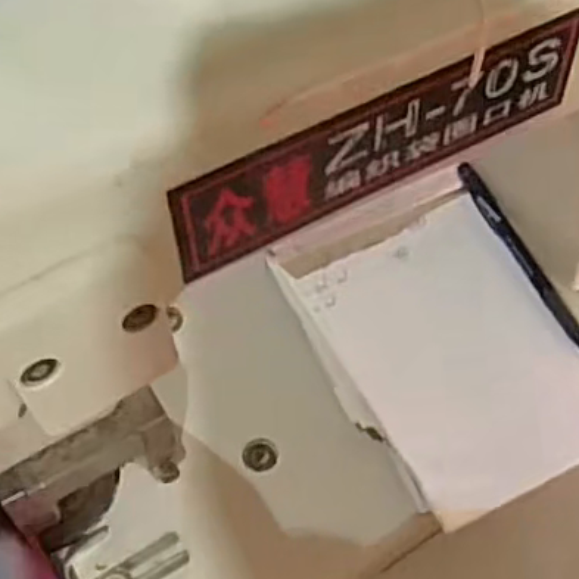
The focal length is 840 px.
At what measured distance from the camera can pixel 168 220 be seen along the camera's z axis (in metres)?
0.254

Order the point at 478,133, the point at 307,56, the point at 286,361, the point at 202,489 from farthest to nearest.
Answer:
the point at 286,361, the point at 202,489, the point at 478,133, the point at 307,56

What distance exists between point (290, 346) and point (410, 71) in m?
0.218

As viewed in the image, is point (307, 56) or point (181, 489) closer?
point (307, 56)

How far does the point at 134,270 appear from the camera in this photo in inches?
10.02

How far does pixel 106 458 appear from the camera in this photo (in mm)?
355

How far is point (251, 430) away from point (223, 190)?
20.0 cm

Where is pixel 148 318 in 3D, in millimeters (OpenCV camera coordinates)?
(-45, 9, 268)

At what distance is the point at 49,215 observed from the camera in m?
0.229

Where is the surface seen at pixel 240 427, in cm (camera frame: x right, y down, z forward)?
(-2.5, 7.1, 43.4)

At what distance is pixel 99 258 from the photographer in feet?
0.793

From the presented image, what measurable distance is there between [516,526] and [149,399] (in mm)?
211

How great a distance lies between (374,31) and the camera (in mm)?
254

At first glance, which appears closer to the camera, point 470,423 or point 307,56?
point 307,56

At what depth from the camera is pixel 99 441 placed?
352 mm

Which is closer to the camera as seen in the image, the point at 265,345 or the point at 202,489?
the point at 202,489

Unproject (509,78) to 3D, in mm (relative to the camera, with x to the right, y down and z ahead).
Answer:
(78, -75, 298)

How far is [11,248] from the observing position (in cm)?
22.9

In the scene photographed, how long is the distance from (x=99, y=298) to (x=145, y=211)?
2.9 centimetres

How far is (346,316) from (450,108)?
0.615ft

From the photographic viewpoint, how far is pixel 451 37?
0.891 ft

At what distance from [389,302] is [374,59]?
224 mm

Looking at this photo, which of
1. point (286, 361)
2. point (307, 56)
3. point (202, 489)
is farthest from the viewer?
point (286, 361)
